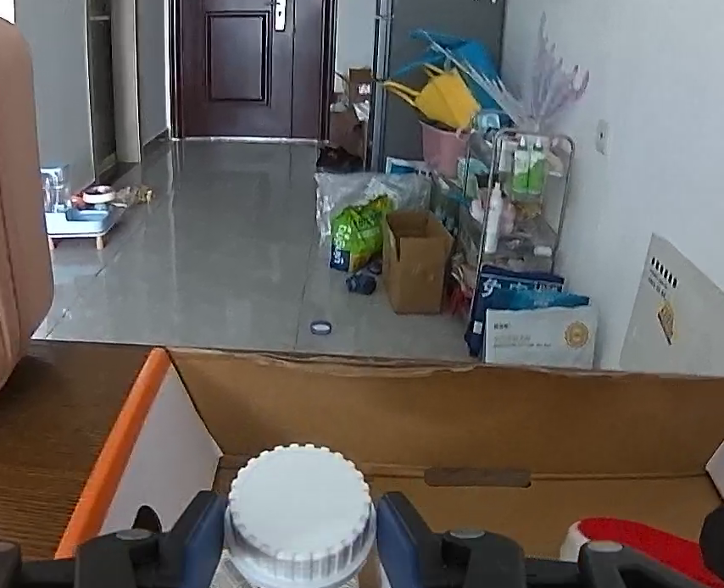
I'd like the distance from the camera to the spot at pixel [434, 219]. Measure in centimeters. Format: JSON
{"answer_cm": 224.9}
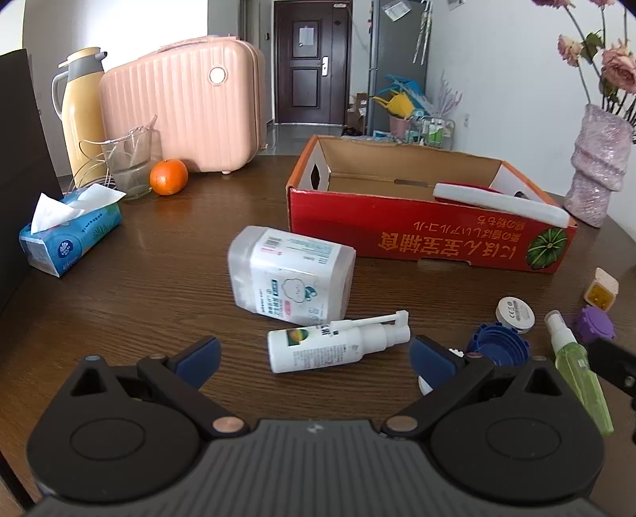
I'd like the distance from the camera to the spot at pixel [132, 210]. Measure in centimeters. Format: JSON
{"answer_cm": 38.9}
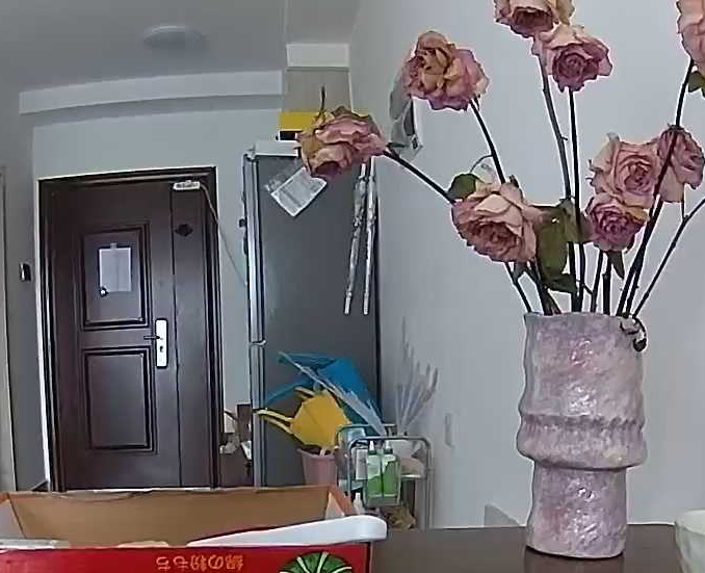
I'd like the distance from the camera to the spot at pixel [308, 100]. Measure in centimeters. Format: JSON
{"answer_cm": 410.7}
